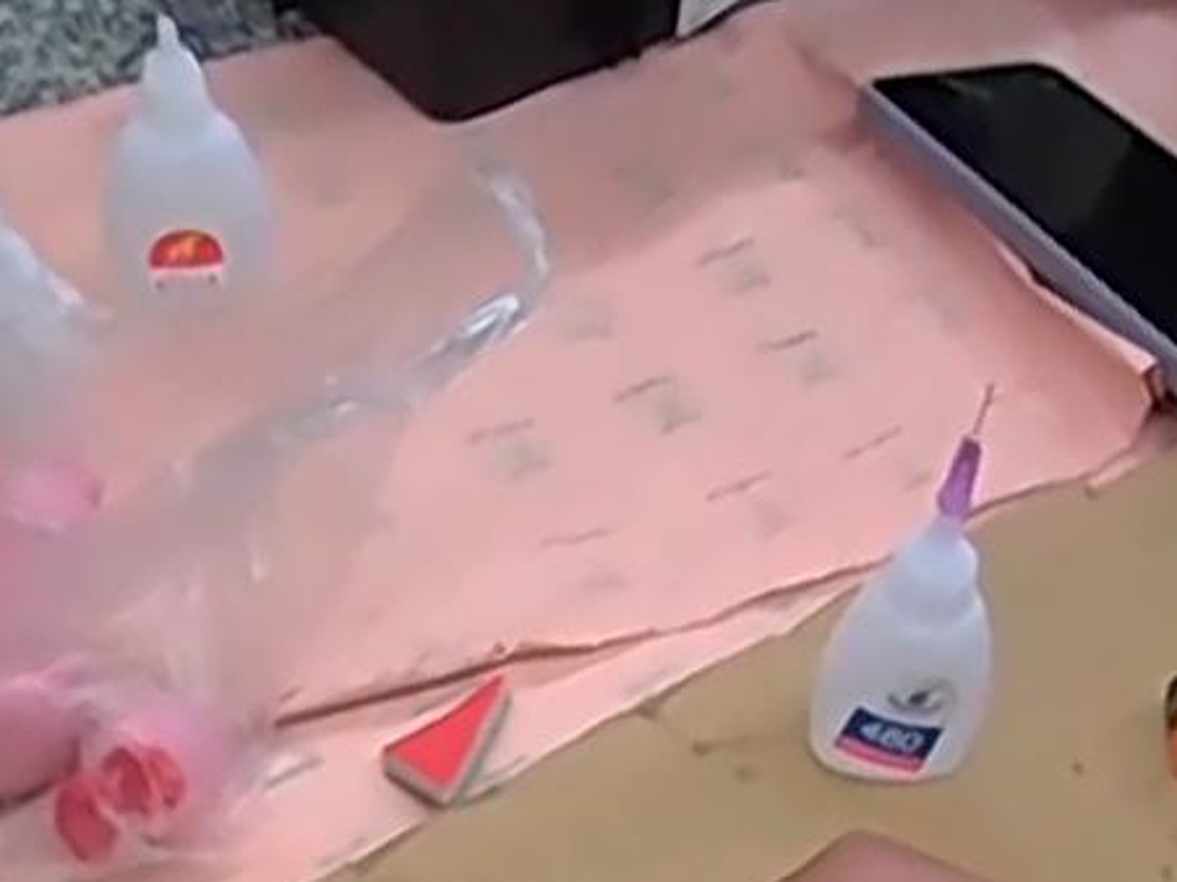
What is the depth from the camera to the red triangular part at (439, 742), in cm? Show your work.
Edges: (384, 773), (509, 688)
Physical span parallel to the image plane ≈ 3.2 cm
Apparent span = √((509 - 384)² + (773 - 688)²) = 151 px
Focal length ≈ 1890 px
Distance = focal length · physical span / apparent span = 1890 · 3.2 / 151 = 40.1 cm
